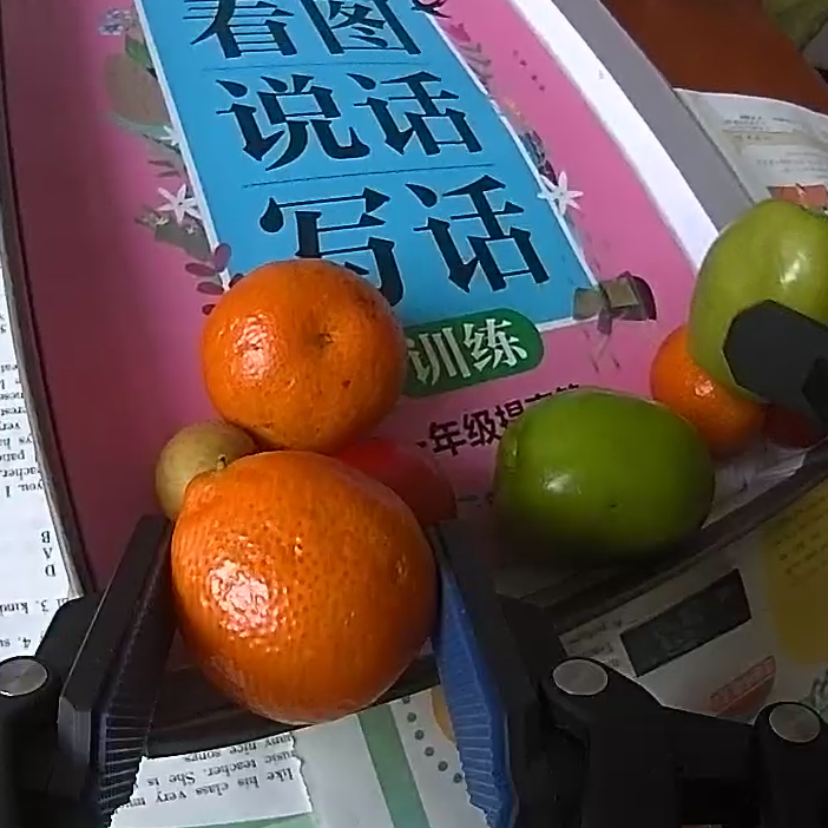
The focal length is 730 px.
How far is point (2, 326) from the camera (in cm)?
17.1
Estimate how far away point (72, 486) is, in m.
0.14
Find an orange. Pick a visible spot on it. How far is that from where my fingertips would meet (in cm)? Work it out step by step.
Where the fingertips would meet: pixel (307, 540), depth ≈ 13.1 cm
Orange: pixel (300, 563), depth ≈ 9.6 cm
Ahead = object depth - fingertip depth = 9.6 - 13.1 = -3.5 cm
Right of the fingertips ≈ -0.1 cm
Down from the fingertips ≈ -0.6 cm
Straight-line distance = √(ahead² + right² + down²) = √((-3.5)² + (-0.1)² + (-0.6)²) = 3.6 cm
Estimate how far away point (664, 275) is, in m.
0.23
